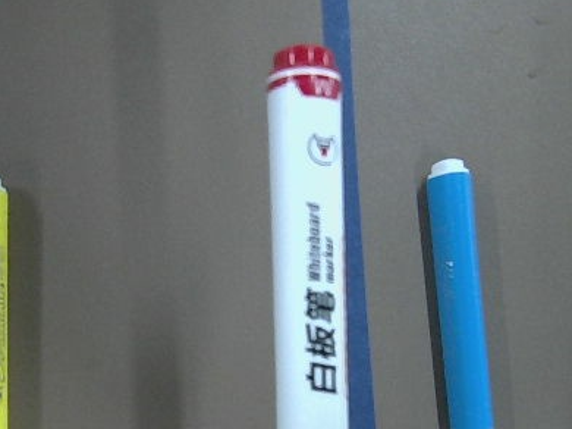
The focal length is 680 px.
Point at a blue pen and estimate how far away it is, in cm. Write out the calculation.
Pixel: (449, 179)
Edges: (441, 348), (485, 343)
Span in the image = √((485 - 441)² + (348 - 343)²) = 44 px
Physical span ≈ 1.6 cm
Distance from the camera = focal length · physical span / span in the image = 680 · 1.6 / 44 = 24.7 cm
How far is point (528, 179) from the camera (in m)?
0.275
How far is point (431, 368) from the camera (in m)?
0.269
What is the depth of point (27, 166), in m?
0.261
